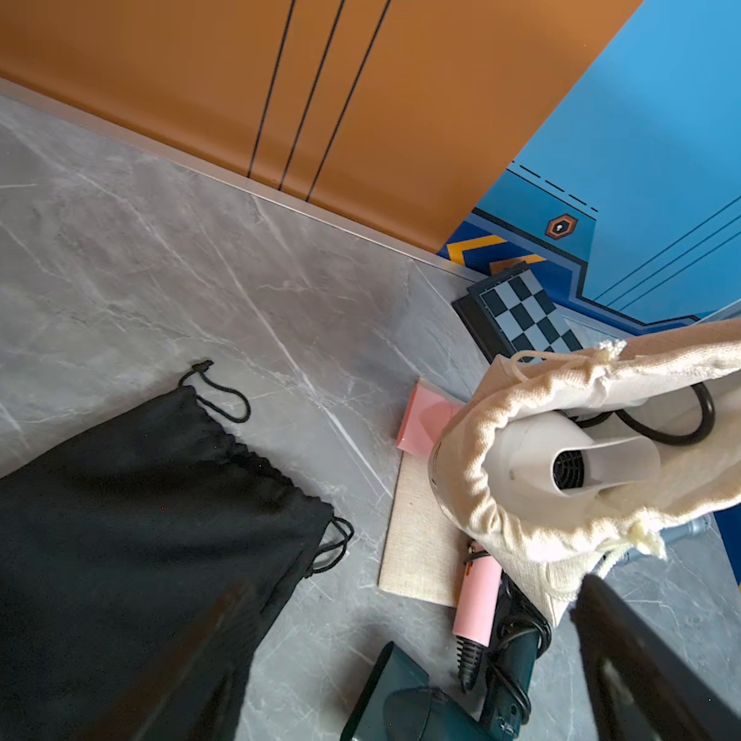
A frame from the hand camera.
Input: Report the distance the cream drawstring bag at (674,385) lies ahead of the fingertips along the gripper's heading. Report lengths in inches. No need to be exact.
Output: The cream drawstring bag at (674,385) is 3 in ahead.
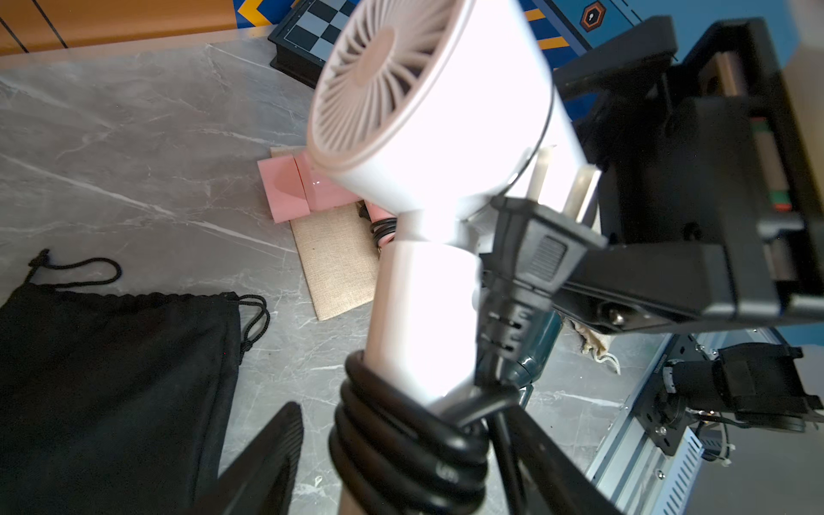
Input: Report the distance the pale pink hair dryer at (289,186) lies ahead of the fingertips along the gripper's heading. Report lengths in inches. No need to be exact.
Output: The pale pink hair dryer at (289,186) is 10 in ahead.
